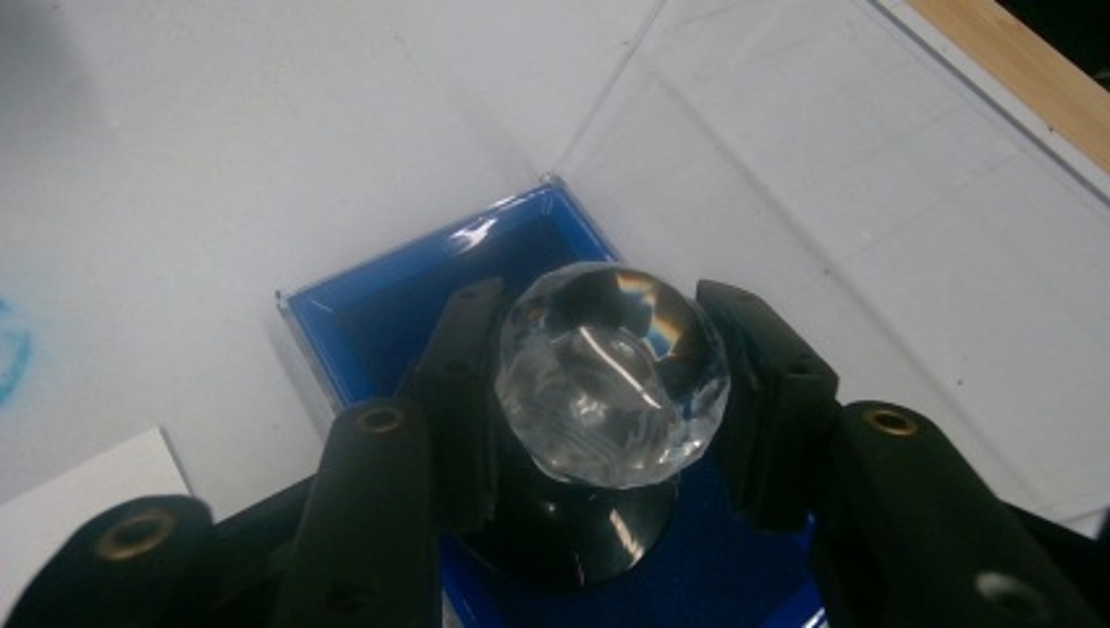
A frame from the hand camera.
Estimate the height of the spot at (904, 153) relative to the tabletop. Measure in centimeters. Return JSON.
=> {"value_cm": 0.0}
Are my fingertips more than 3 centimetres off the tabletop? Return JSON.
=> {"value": true}
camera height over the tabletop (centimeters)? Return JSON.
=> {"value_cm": 15.2}
